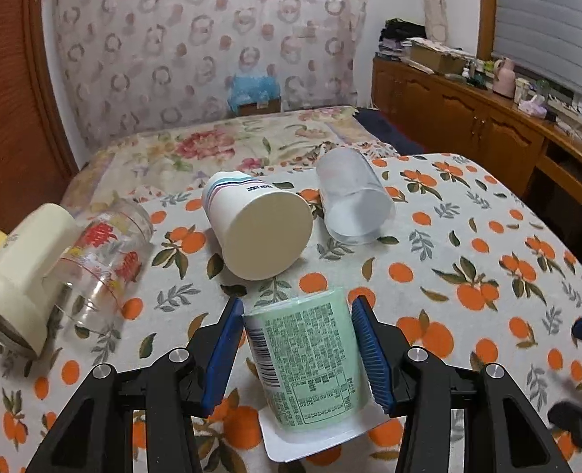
<question>What distance is the frosted plastic cup at [354, 203] from the camera at? I need it in centimeters.</question>
<answer>21.9</answer>
<question>Between the light green yogurt cup at [310, 361] and the orange-print tablecloth at [498, 269], what's closest to the camera?</question>
<answer>light green yogurt cup</answer>
<question>How far does the white paper cup at [259, 230] lie from the point of view of this shot? I need it in centimeters.</question>
<answer>18.1</answer>
<question>How much distance separates the camera from the spot at [390, 139]? I need it in centimeters.</question>
<answer>104.1</answer>
